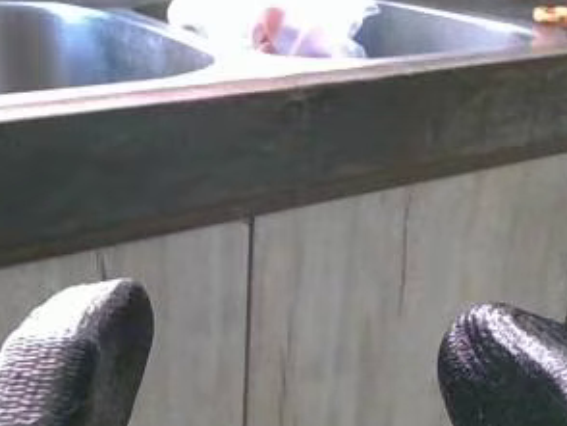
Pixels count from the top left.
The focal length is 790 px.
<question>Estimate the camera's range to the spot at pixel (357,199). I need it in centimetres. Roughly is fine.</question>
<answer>58 cm</answer>
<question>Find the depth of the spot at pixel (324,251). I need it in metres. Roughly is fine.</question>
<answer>0.59 m</answer>
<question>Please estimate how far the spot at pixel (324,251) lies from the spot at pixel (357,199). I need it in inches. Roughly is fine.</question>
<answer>2 in</answer>
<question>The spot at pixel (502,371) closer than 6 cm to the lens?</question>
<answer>No</answer>
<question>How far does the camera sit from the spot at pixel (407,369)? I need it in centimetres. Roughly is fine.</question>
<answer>70 cm</answer>
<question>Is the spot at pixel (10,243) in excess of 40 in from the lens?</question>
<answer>No</answer>
